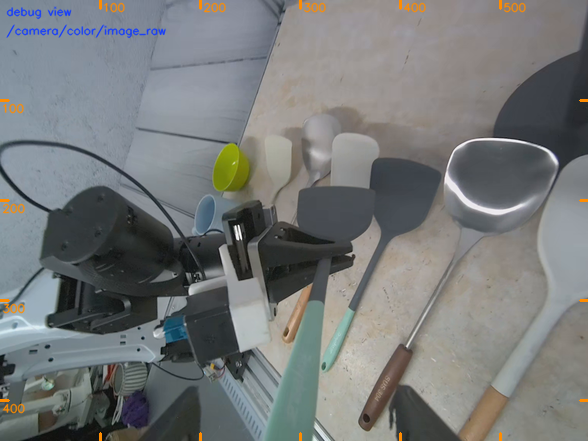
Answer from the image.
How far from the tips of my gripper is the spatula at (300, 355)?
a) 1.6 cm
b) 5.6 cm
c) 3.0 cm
c
